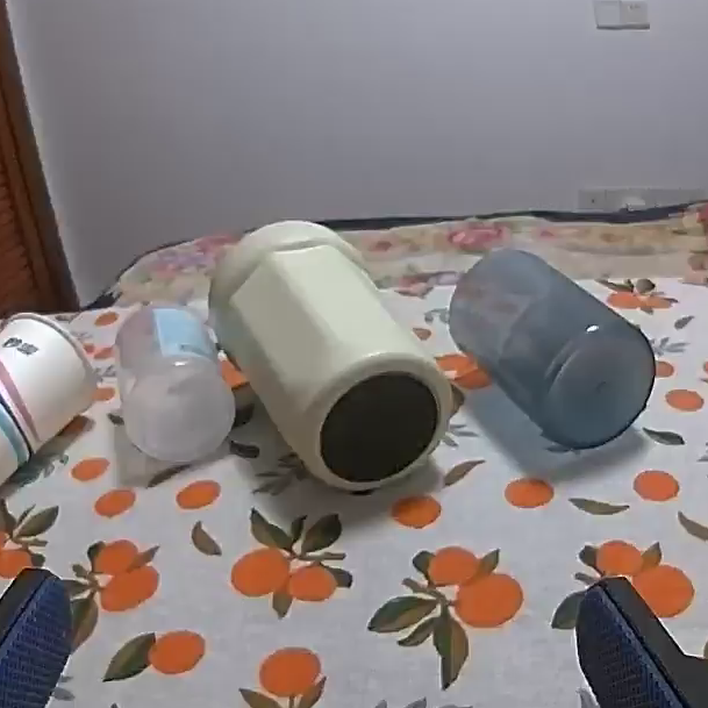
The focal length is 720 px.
- With x increasing toward the image's left edge, which of the cream flask or the blue-grey tumbler has the smaller x?
A) the cream flask
B) the blue-grey tumbler
- B
- Suppose someone pokes the striped paper cup so it slides left in the picture; does it go away from the centre or toward the centre of the frame?
A) away from the centre
B) toward the centre
- A
- Setting something down next to the blue-grey tumbler but not between the blue-grey tumbler and the cream flask, which side of the blue-grey tumbler should it go, left or right?
A) right
B) left
- A
- If the camera pans right, does the striped paper cup leave the frame later or earlier than whatever is at the centre right now?
A) later
B) earlier
- B
